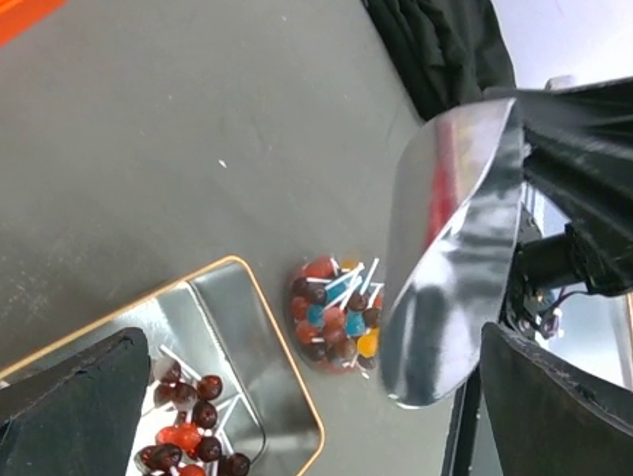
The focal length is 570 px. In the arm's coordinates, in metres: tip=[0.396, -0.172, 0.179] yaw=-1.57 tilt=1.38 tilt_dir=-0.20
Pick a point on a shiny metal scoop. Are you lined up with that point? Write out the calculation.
Shiny metal scoop: at (457, 181)
Where the gripper would land if it went straight down: (59, 415)
Error right in the image ≈ 0.015 m
Error up in the image ≈ 0.037 m
Image right, in the arm's axes = (cos(yaw), sin(yaw)) = (cos(-1.57), sin(-1.57)) = (0.001, -1.000)
Image up, in the arm's axes = (-sin(yaw), cos(yaw)) = (1.000, 0.001)
Move = error right × image right + error up × image up = 0.015 × (0.001, -1.000) + 0.037 × (1.000, 0.001) = (0.037, -0.015) m
Target = tip + move = (0.396, -0.172) + (0.037, -0.015) = (0.433, -0.187) m
Length of the move = √(0.037² + (-0.015)²) = 0.040 m
Lined up (within 0.02 m)? 0.040 ≥ 0.02, so no
